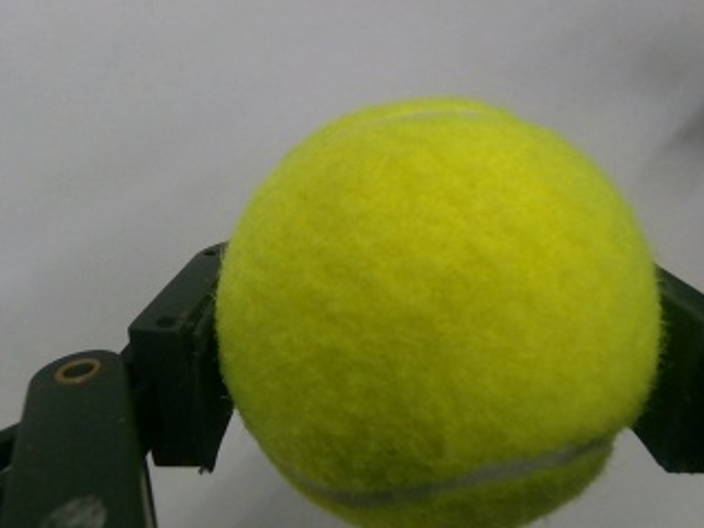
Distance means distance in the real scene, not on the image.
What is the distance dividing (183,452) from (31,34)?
0.228 m

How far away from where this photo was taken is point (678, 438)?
0.074 meters

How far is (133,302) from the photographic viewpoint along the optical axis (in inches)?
6.83

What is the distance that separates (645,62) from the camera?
282mm

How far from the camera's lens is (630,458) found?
0.179 meters

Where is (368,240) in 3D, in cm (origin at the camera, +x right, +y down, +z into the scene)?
(0.2, -0.3, 5.7)

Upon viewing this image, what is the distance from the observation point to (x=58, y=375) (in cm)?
6.9

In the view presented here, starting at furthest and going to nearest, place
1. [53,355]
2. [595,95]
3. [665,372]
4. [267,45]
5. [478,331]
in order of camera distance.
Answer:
[595,95], [267,45], [53,355], [665,372], [478,331]

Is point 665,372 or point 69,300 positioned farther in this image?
point 69,300

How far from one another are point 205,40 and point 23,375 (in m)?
0.168

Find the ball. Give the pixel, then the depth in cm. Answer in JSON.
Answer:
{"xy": [441, 315], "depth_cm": 5.5}

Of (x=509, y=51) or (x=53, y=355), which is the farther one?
(x=509, y=51)

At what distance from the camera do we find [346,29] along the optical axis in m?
0.251

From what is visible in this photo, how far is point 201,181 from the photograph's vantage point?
19.9cm

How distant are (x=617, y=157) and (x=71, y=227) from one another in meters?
0.258

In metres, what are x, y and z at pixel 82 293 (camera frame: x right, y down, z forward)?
(-0.097, 0.011, 0.172)

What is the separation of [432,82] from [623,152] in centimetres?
10.8

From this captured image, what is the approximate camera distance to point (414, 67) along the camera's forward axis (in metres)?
0.248
